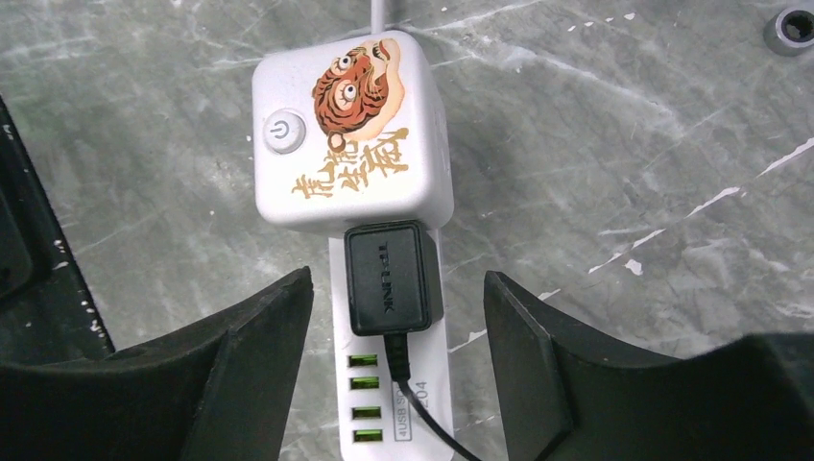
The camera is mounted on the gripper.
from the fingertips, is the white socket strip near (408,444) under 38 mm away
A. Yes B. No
B
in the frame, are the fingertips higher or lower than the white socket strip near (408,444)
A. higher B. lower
A
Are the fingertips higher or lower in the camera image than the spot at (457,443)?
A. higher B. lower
A
